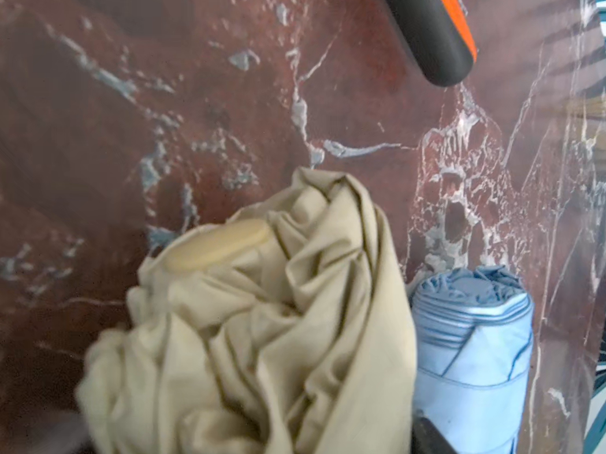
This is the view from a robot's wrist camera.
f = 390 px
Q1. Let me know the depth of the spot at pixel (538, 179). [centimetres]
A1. 29.1

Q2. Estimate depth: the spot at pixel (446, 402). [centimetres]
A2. 15.5

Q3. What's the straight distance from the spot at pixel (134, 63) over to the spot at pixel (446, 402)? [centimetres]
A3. 15.3

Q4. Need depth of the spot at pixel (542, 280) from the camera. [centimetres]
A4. 32.7

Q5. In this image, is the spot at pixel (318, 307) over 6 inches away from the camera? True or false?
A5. false

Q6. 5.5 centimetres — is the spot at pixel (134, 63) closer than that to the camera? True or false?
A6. false

